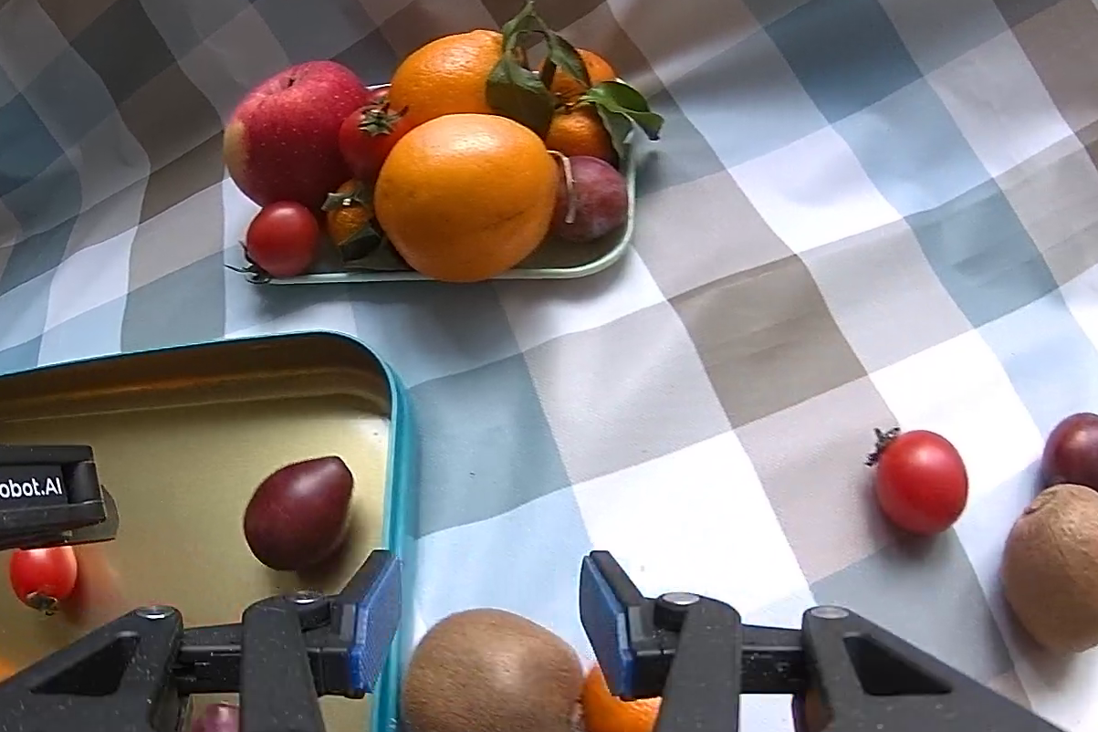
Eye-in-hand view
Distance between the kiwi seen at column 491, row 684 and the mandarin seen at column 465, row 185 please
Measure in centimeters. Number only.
15.5
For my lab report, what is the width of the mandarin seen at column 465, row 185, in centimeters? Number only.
6.5
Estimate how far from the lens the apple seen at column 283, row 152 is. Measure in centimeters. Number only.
25.9
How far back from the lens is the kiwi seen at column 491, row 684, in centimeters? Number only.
16.2
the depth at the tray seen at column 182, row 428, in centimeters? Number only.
26.2
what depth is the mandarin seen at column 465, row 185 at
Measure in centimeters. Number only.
22.1
